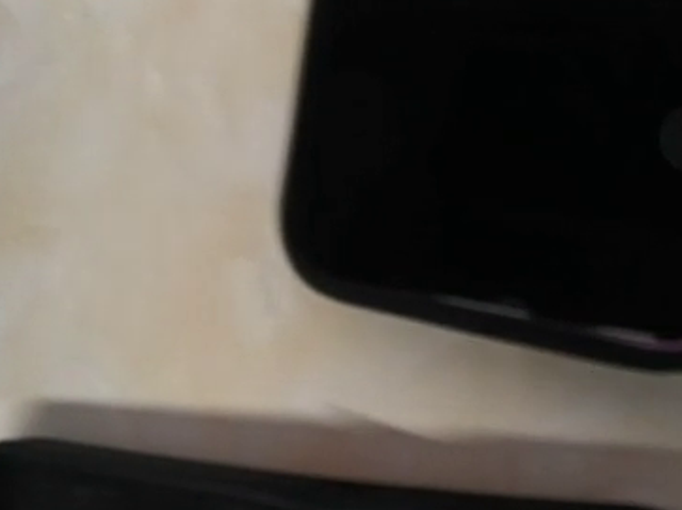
depth of the surface at (178,179) = 17.6 cm
camera depth of the surface at (377,245) = 14.0 cm
sensor-to-surface at (637,309) distance = 11.7 cm
the surface at (530,428) distance from lens = 13.5 cm
dist the surface at (530,428) to the surface at (42,446) = 10.2 cm
